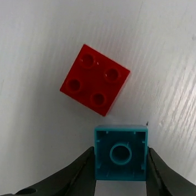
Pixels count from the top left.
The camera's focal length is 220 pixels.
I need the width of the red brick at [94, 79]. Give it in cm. roughly 3 cm
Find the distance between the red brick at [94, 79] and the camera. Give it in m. roughly 0.12 m
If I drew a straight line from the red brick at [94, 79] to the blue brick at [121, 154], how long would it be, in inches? roughly 2 in
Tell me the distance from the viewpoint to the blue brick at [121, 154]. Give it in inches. roughly 5 in
